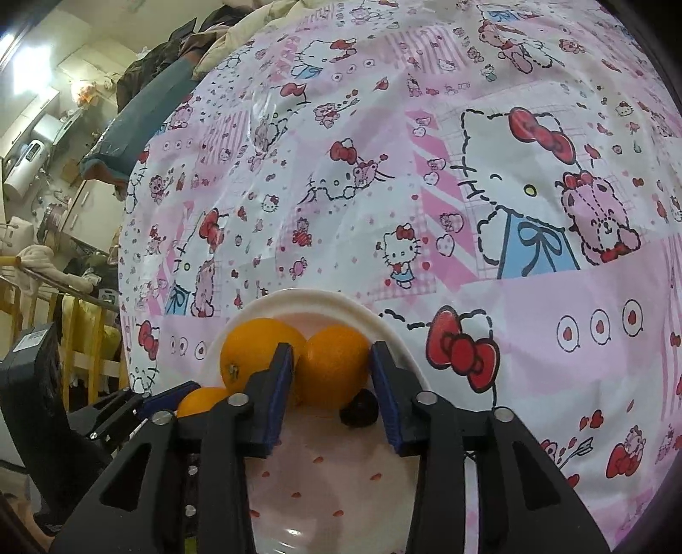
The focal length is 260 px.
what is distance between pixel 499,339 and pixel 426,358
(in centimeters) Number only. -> 4.0
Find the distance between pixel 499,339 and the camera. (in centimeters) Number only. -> 10.7
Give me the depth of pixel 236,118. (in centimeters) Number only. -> 33.6
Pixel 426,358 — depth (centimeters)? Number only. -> 12.8
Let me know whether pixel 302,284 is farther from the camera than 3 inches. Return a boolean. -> True
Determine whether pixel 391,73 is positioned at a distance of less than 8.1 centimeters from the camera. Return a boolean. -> False
